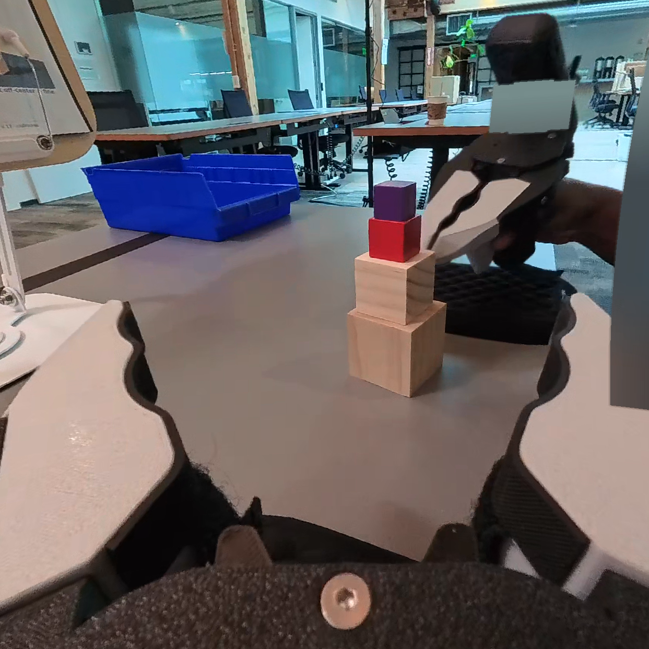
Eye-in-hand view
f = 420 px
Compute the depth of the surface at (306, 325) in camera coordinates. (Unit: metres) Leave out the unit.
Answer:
0.383
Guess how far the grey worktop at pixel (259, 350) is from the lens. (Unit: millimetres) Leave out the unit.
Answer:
350
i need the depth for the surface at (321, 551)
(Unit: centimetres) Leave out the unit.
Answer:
17.5
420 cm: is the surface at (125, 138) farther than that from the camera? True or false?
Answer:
false
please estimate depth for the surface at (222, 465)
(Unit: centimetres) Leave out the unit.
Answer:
24.3
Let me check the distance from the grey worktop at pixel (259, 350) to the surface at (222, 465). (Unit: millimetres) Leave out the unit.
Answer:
122
